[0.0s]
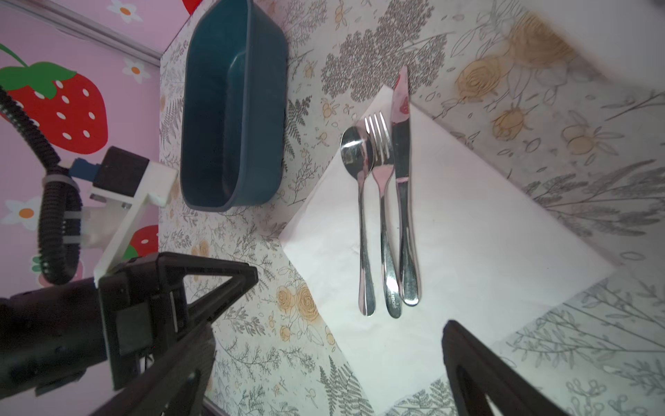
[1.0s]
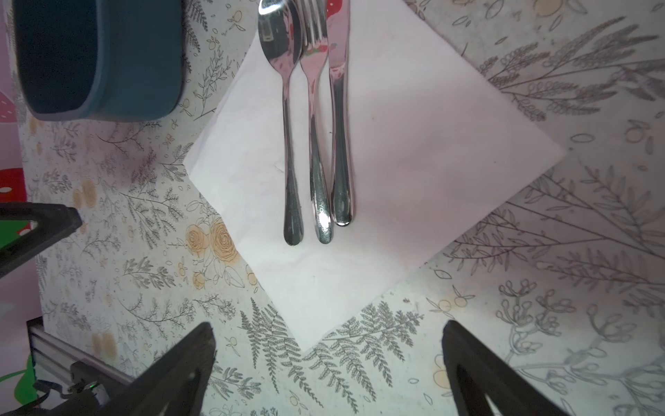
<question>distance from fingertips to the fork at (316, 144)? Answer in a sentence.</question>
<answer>The Euclidean distance from the gripper fingertips to the fork at (316, 144) is 11.2 centimetres.</answer>
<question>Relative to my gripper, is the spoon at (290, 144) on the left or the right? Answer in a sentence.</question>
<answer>From the hand's current position, the spoon at (290, 144) is to the left.</answer>
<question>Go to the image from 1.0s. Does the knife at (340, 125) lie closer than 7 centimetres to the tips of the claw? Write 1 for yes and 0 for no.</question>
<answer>0</answer>
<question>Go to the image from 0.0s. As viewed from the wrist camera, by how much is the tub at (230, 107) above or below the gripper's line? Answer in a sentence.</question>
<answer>In the end effector frame, the vertical misalignment between the approach axis and the tub at (230, 107) is 4.6 centimetres up.</answer>
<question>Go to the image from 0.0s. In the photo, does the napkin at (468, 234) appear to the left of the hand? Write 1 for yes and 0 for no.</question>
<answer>0</answer>
